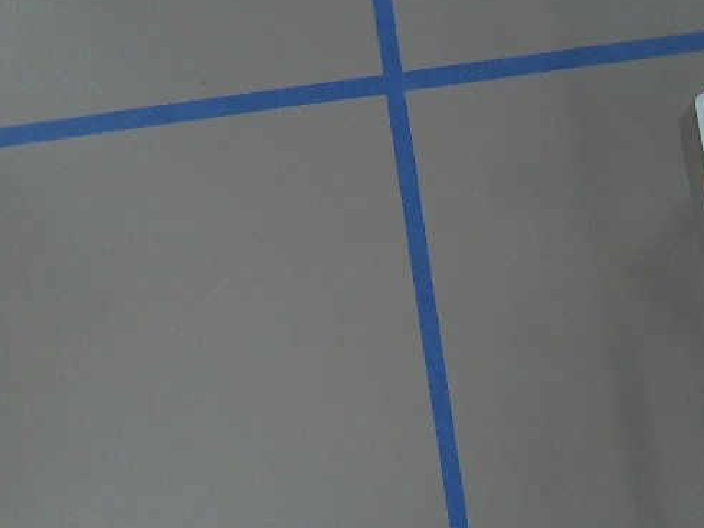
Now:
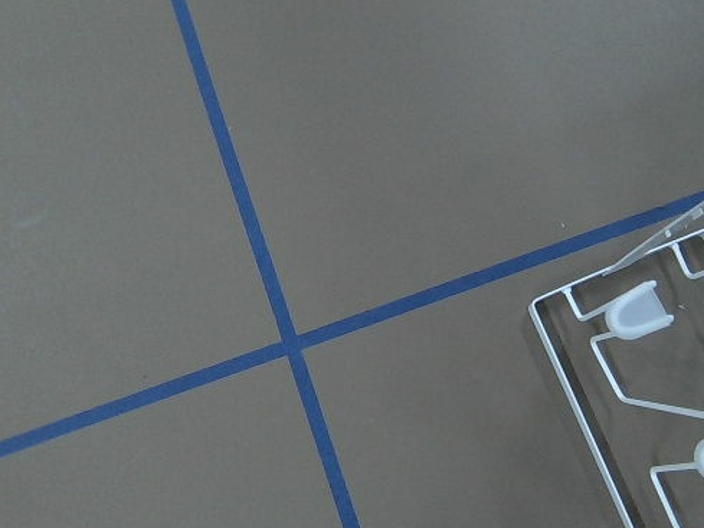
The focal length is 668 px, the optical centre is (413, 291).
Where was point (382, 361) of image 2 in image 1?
[502, 127]
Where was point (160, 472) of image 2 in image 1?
[208, 205]
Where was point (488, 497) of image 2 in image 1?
[594, 313]
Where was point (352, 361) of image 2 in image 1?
[465, 119]
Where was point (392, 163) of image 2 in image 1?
out of view
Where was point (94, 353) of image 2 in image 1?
[142, 39]
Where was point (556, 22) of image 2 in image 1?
out of view
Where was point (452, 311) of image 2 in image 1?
[602, 83]
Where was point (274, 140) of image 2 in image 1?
out of view
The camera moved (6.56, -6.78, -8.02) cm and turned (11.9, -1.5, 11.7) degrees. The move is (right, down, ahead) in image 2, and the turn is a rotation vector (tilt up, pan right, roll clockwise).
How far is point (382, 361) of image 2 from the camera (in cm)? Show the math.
Same point in image 1: (502, 127)
Lens distortion: small
Without the rotation = (502, 127) rotated by (-11.9, 1.5, -11.7) degrees = (496, 252)
Disparity in x = 496 - 382 = 114 px
Pixels from centre = 496 - 413 = 83 px
Depth = (focal length × move right - pixels from centre × move ahead) / disparity = (668 × 6.56 - 83 × (-8.02)) / 114 = (4382.08 - (-665.66)) / 114 = 5047.74 / 114 = 44.3 cm
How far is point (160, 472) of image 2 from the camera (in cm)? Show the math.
Same point in image 1: (208, 205)
Lens distortion: small
Without the rotation = (208, 205) rotated by (-11.9, 1.5, -11.7) degrees = (228, 385)
Disparity in y = 385 - 472 = -87 px
Pixels from centre = 385 - 291 = 94 px
Depth = (focal length × move down - pixels from centre × move ahead) / disparity = (668 × (-6.78) - 94 × (-8.02)) / (-87) = (-4529.04 - (-753.88)) / (-87) = -3775.16 / (-87) = 43.4 cm
